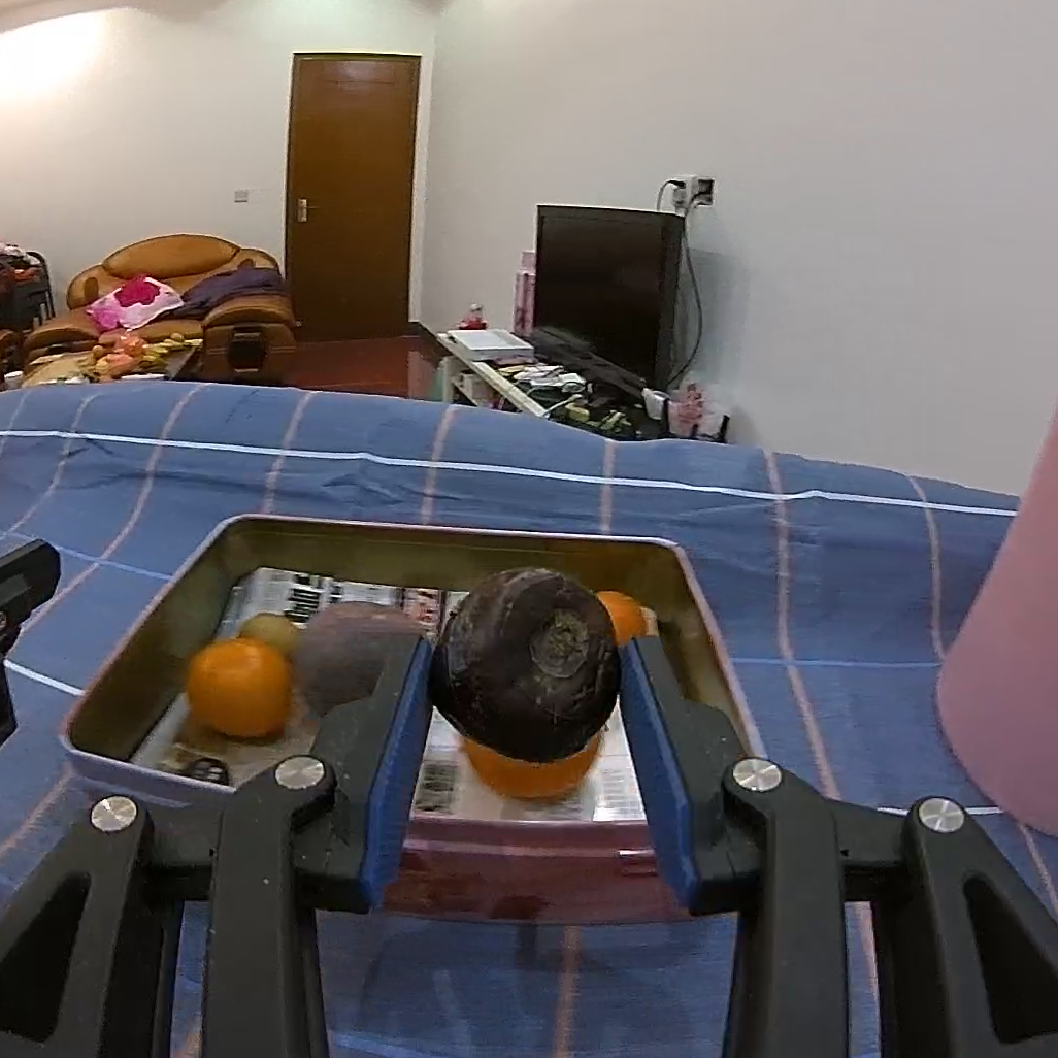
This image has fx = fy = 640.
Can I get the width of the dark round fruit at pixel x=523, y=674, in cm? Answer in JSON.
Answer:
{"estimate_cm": 3.5}
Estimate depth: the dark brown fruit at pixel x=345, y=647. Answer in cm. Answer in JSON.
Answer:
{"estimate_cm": 19.4}
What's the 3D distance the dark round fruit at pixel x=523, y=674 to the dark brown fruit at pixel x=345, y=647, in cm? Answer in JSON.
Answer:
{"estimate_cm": 10.2}
